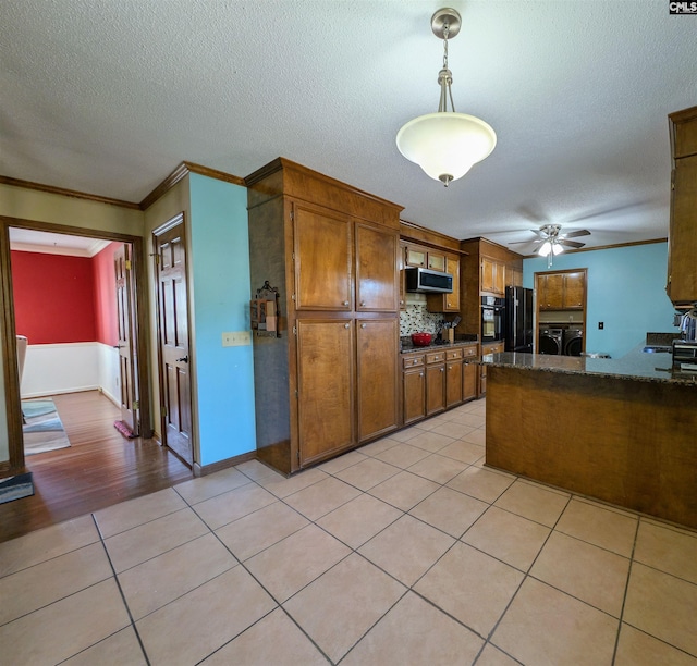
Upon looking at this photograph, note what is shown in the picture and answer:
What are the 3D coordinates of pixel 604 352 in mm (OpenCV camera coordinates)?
(4307, 320, 5570)

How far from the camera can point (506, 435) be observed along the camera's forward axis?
2.65 metres

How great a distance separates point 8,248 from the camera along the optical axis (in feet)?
8.86

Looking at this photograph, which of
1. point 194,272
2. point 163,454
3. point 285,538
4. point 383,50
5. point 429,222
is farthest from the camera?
point 429,222

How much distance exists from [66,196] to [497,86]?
11.3 feet

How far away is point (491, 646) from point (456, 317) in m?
4.24

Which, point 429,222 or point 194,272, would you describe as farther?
point 429,222

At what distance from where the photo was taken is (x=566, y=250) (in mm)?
5637

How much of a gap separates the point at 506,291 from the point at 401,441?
11.4ft

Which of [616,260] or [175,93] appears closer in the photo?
[175,93]

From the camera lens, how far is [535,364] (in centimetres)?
242

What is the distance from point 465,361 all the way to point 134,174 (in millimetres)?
3034

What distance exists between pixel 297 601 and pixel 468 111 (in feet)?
8.65

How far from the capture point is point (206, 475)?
8.72ft

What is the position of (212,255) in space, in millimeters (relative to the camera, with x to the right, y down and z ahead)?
(-1075, -617, 2629)

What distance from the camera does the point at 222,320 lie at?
2703mm

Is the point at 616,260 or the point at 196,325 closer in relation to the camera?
the point at 196,325

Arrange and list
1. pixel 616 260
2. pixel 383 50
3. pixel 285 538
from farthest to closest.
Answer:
pixel 616 260, pixel 285 538, pixel 383 50

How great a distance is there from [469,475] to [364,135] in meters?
2.57

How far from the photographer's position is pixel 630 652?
123 centimetres

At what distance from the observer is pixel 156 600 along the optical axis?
150cm

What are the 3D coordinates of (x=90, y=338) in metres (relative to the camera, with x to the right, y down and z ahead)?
(-4.62, 0.11, 5.95)

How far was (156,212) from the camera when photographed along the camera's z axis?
120 inches
